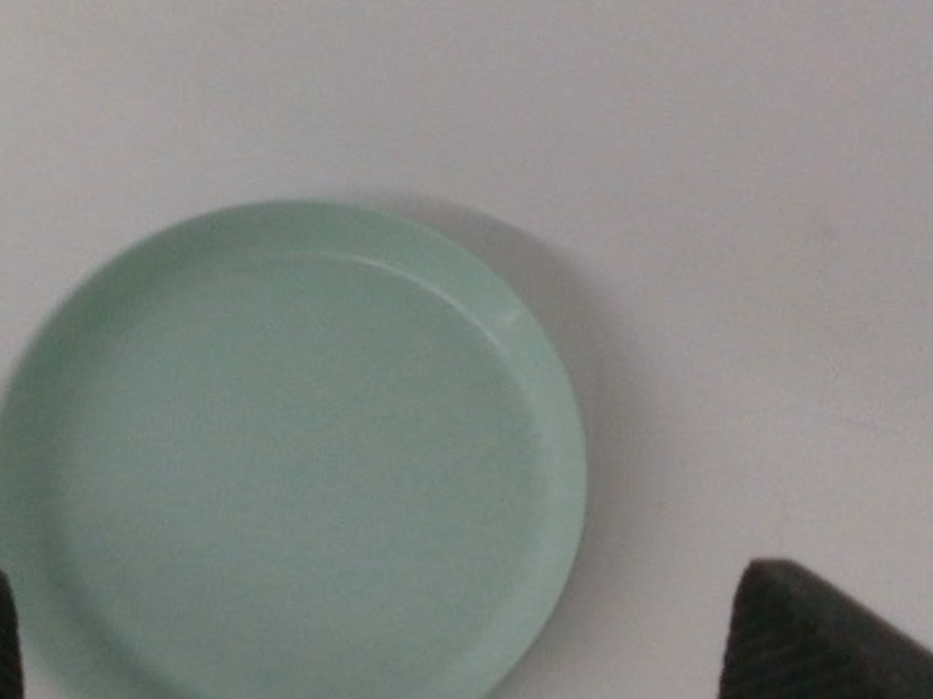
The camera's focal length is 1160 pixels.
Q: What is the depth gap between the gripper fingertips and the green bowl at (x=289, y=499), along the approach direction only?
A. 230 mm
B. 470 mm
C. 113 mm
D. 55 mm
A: A.
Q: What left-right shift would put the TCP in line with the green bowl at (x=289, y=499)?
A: left: 14 mm
